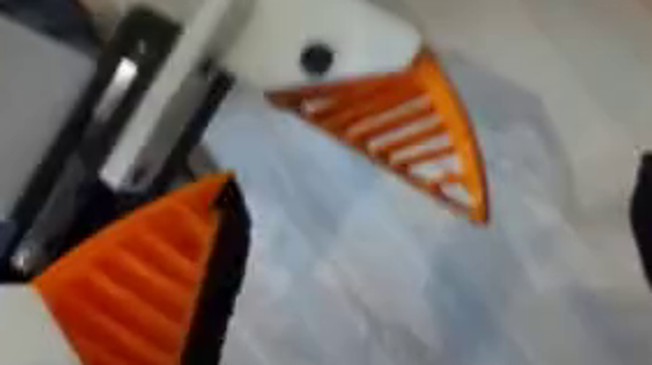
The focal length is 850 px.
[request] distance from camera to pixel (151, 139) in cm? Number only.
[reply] 25.1
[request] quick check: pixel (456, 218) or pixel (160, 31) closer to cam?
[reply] pixel (160, 31)
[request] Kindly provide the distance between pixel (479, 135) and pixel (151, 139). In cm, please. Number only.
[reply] 20.5
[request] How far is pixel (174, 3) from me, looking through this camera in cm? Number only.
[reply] 47.7
